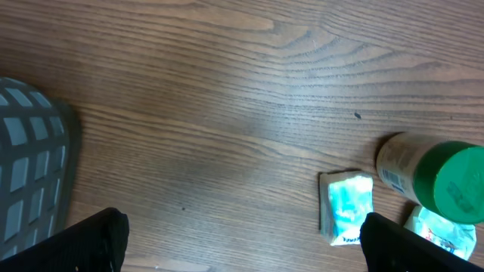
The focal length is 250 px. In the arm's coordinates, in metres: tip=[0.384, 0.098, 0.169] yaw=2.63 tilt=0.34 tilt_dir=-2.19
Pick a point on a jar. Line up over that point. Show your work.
Jar: at (429, 165)
Where the gripper would land: (236, 148)
Error right in the image ≈ 0.158 m
Error up in the image ≈ -0.002 m
Image right, in the arm's axes = (cos(yaw), sin(yaw)) = (cos(2.63), sin(2.63)) = (-0.872, 0.490)
Image up, in the arm's axes = (-sin(yaw), cos(yaw)) = (-0.490, -0.872)
Move = error right × image right + error up × image up = 0.158 × (-0.872, 0.490) + (-0.002) × (-0.490, -0.872) = (-0.137, 0.079) m
Goal = tip + move = (0.384, 0.098) + (-0.137, 0.079) = (0.247, 0.177) m
Distance to move = √((-0.137)² + 0.079²) = 0.158 m
Lined up already (within 0.02 m)? 0.158 ≥ 0.02, so no
